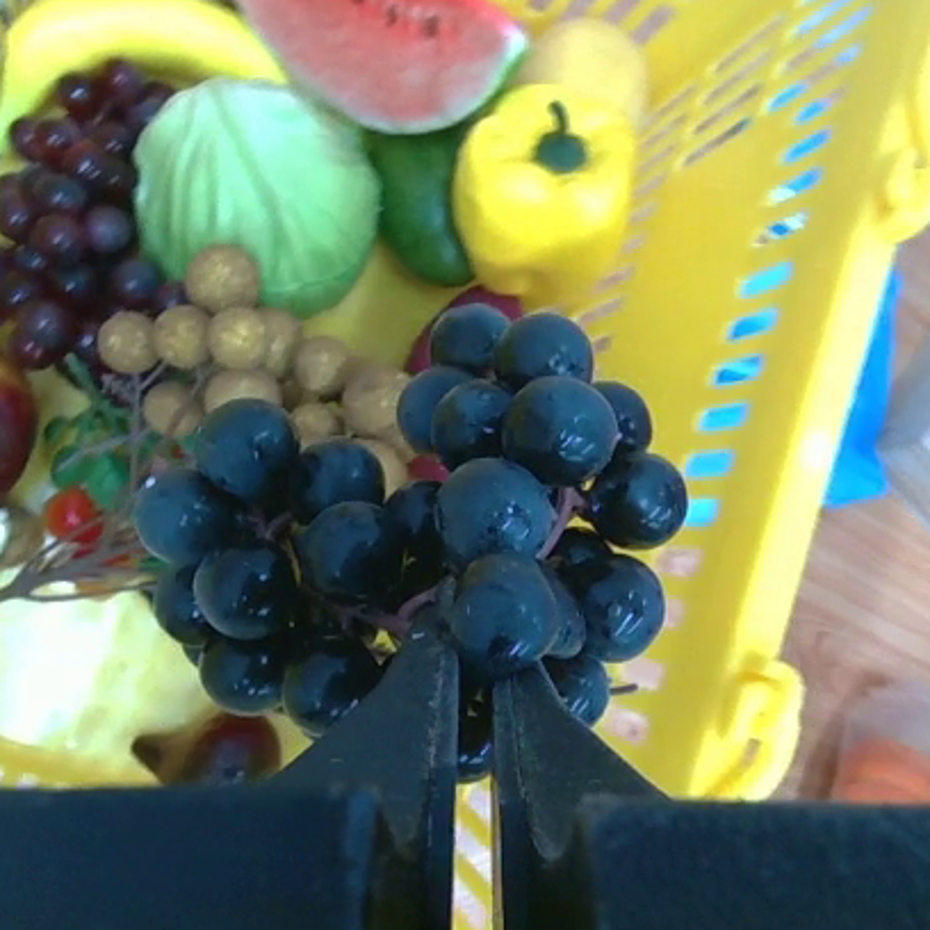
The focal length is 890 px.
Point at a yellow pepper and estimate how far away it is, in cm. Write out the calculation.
Pixel: (545, 165)
Edges: (530, 301), (552, 86)
Size in pixels = √((552 - 530)² + (301 - 86)²) = 216 px
True size ≈ 8.3 cm
Depth = focal length · true size / size in pixels = 890 · 8.3 / 216 = 34.2 cm
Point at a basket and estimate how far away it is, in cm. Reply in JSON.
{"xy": [798, 131], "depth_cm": 28.9}
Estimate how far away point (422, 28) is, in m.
0.327
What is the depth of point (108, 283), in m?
0.332
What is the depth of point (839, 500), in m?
0.516
